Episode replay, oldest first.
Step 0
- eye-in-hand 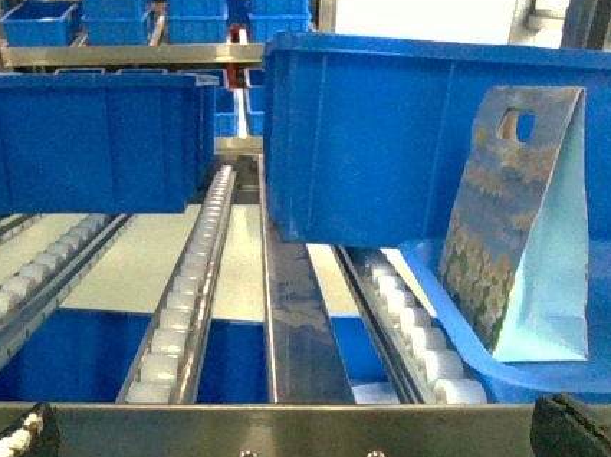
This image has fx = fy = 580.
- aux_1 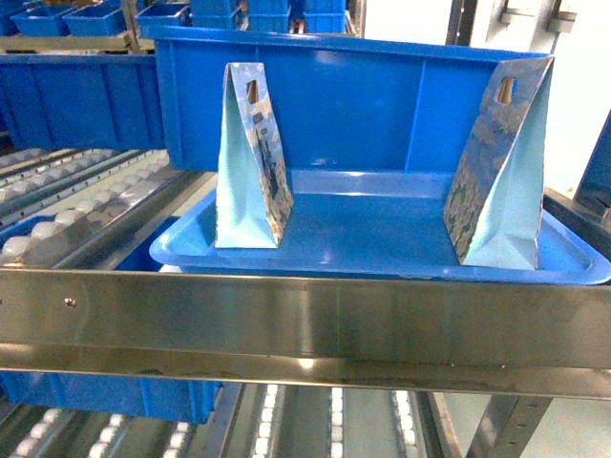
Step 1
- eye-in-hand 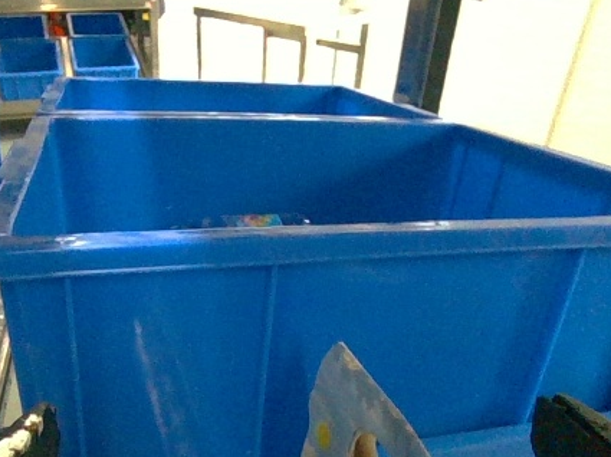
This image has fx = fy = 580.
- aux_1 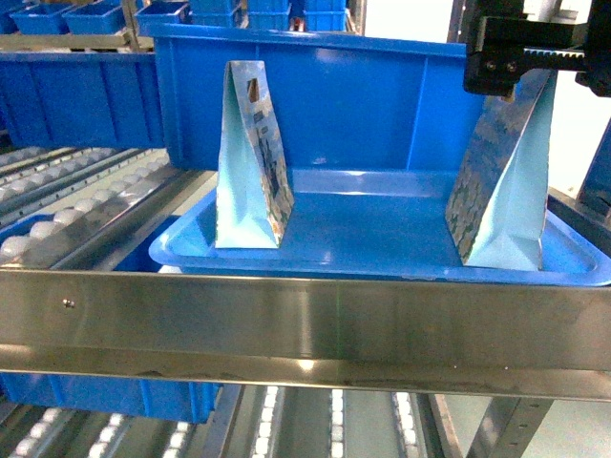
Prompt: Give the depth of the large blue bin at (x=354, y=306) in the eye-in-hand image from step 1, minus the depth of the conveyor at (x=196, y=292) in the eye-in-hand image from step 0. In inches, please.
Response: -6.2in

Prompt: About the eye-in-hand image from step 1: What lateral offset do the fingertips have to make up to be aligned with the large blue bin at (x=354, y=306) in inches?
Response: 1.8in to the right

